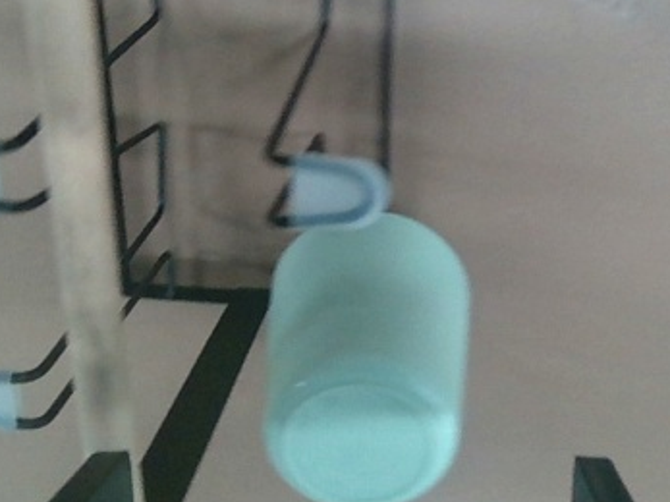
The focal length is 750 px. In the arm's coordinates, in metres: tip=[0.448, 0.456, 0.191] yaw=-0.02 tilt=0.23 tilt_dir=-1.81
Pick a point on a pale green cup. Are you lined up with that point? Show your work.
Pale green cup: at (369, 313)
Going straight down, the gripper lands at: (387, 295)
Offset right in the image ≈ -0.005 m
Offset up in the image ≈ -0.002 m
Image right, in the arm's axes = (cos(yaw), sin(yaw)) = (cos(-0.02), sin(-0.02)) = (1.000, -0.020)
Image up, in the arm's axes = (-sin(yaw), cos(yaw)) = (0.020, 1.000)
Move = offset right × image right + offset up × image up = -0.005 × (1.000, -0.020) + (-0.002) × (0.020, 1.000) = (-0.005, -0.002) m
New position = tip + move = (0.448, 0.456) + (-0.005, -0.002) = (0.443, 0.454) m
Distance to move = √((-0.005)² + (-0.002)²) = 0.005 m
Lined up (within 0.02 m)? 0.005 < 0.02, so yes
